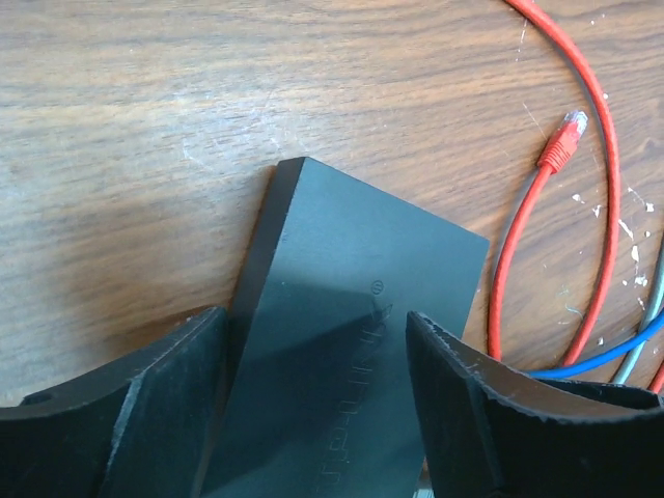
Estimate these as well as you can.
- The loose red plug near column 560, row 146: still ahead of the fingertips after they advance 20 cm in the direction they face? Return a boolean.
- False
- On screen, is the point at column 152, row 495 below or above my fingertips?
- Below
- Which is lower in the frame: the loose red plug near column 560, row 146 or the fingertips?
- The fingertips
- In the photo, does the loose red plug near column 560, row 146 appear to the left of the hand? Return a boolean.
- False
